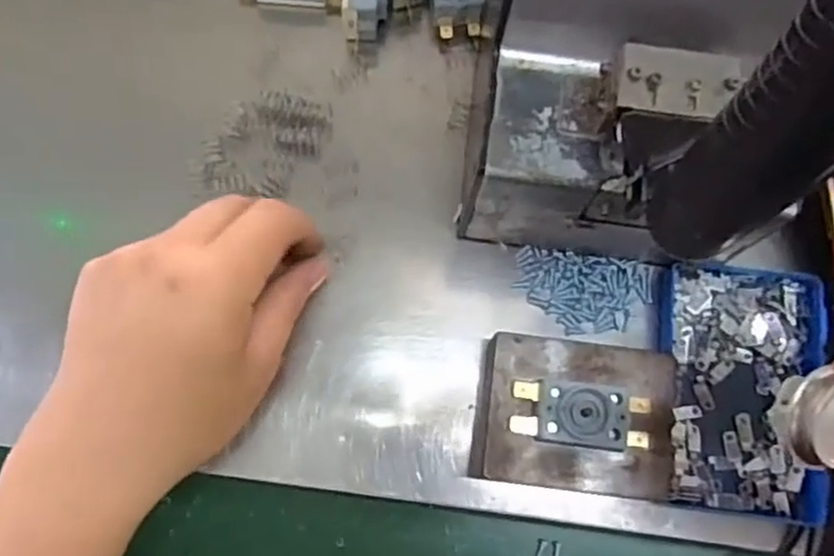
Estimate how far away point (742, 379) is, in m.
0.315
